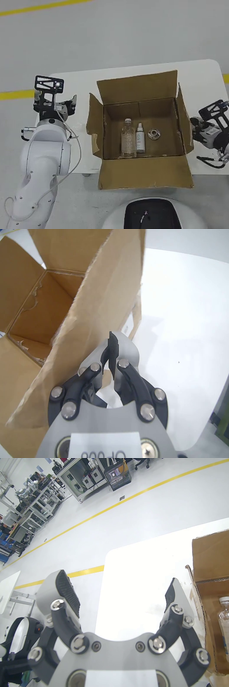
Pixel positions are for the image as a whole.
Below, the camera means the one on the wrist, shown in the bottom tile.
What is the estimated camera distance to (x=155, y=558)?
0.504 meters

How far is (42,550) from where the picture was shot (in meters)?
3.089

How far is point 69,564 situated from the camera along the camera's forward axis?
2.049m

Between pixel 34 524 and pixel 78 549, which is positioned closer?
pixel 78 549

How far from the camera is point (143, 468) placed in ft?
7.297

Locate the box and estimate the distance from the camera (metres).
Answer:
[223, 555], 0.184 metres

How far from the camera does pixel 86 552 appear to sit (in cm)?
193.6

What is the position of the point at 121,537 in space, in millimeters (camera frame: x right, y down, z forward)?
(113, -536, 1610)

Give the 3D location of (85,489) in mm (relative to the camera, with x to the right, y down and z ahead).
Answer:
(-820, -2341, 2900)

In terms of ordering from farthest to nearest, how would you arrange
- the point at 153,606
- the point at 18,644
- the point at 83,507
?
1. the point at 83,507
2. the point at 18,644
3. the point at 153,606

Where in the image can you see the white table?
(135, 571)

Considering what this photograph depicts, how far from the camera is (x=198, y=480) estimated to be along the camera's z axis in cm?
131.9

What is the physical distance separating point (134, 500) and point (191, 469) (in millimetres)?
1053

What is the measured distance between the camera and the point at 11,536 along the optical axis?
4059 millimetres

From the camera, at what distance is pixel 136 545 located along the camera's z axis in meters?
0.601

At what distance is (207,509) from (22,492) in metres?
5.566

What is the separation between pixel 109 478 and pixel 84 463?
1153 millimetres

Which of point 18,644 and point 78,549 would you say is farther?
point 78,549

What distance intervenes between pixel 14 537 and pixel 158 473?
5.440 metres
